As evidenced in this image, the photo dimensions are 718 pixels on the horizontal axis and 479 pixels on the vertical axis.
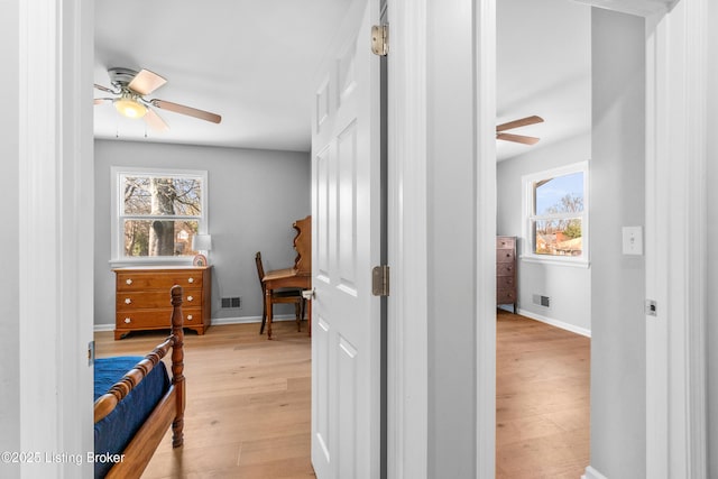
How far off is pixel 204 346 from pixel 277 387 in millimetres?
1516

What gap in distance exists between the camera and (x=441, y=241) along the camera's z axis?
101cm

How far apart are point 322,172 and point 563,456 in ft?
6.80

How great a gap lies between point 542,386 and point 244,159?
4532 millimetres

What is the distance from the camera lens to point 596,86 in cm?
163

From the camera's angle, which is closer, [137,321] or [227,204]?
[137,321]

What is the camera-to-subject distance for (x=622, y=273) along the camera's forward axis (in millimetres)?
1513

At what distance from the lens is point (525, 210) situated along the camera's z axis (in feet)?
17.3

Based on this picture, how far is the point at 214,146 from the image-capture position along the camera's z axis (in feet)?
16.0

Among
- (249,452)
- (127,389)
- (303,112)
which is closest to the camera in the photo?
(127,389)

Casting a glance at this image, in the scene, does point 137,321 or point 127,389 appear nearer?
point 127,389

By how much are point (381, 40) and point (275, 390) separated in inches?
102

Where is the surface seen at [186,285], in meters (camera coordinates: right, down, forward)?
(-2.15, 0.58, 4.27)

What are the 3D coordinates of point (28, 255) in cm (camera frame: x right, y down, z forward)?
(-68, 3, 70)

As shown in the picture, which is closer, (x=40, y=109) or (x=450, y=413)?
(x=40, y=109)

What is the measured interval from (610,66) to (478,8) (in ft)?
3.20

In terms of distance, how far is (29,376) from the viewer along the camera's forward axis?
701 mm

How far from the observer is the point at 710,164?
1275 millimetres

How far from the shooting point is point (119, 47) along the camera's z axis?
238 centimetres

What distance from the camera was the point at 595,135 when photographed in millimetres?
1648

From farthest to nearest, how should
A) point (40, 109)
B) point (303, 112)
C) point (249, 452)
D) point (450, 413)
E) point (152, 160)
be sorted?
point (152, 160), point (303, 112), point (249, 452), point (450, 413), point (40, 109)

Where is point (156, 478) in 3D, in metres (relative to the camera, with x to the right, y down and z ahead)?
(-1.04, 1.23, 1.75)

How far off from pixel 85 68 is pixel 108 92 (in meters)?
2.63
